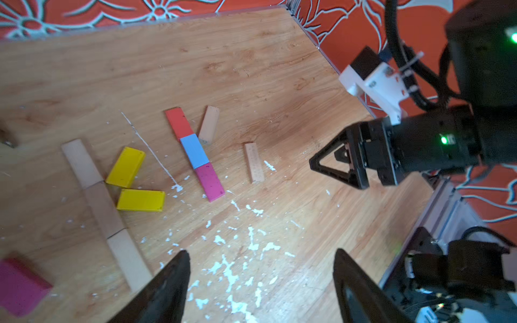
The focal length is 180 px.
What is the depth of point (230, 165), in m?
0.35
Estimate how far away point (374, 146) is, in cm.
19.9
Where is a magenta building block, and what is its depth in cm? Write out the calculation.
Pixel: (209, 182)
Edge pixels: (201, 165), (218, 198)
Span in the image = √((218 − 201)² + (198 − 165)²) = 37 px
True span ≈ 6.1 cm
Distance = focal length × true span / span in the image = 180 × 6.1 / 37 = 29.7 cm
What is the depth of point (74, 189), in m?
0.27
